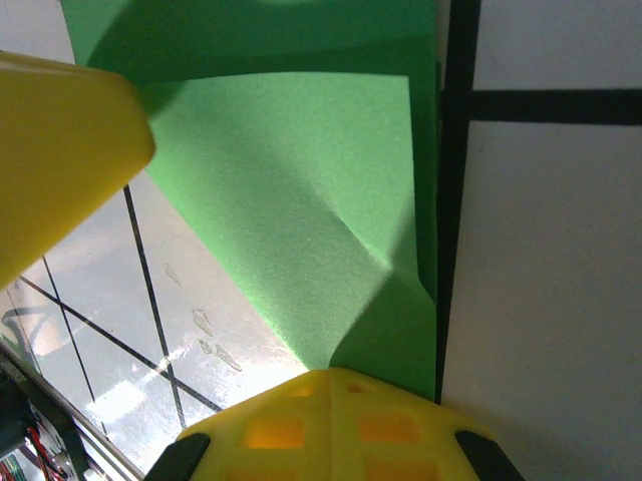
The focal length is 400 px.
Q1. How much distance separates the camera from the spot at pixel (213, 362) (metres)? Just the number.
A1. 0.127

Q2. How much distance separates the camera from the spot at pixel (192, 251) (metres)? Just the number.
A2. 0.111

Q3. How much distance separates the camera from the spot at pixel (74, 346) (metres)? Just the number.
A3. 0.220

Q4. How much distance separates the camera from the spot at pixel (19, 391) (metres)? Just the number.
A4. 0.332

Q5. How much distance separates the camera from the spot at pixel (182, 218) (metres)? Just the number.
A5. 0.109

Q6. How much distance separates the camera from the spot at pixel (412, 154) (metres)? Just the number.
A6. 0.061

